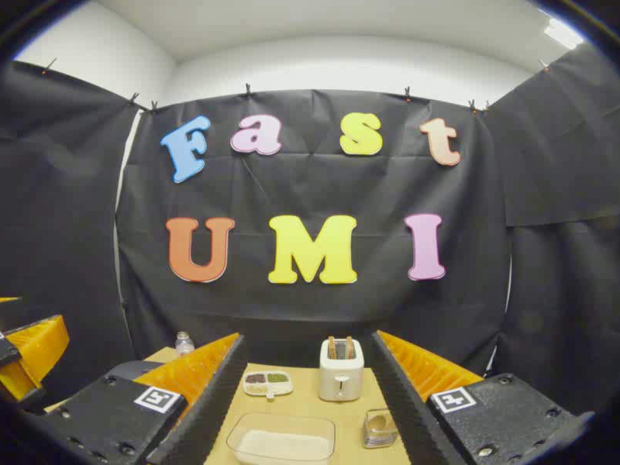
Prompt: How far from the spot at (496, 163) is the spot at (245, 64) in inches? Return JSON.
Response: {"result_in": 67.2}

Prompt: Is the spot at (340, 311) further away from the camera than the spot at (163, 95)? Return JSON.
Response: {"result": false}

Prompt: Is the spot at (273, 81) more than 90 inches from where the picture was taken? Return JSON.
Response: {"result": false}

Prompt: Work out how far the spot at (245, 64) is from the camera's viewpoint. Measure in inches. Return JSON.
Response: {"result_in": 50.3}

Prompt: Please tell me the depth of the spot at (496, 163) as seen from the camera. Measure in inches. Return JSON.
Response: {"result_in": 39.8}

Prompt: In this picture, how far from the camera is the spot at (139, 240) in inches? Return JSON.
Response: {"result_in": 36.3}

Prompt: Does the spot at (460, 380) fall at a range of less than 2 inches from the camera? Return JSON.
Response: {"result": false}

